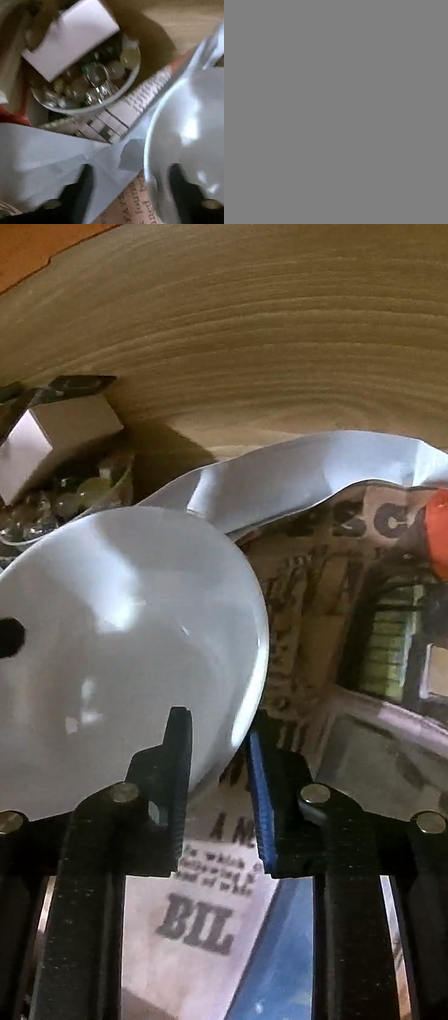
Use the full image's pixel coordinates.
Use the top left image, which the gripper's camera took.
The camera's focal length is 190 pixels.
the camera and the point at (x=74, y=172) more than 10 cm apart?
Yes
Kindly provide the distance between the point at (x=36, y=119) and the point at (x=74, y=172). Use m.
Roughly 0.058 m
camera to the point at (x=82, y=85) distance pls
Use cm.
Roughly 15.0 cm
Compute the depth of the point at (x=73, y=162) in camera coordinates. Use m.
Roughly 0.156 m
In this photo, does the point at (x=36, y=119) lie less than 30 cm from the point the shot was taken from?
Yes
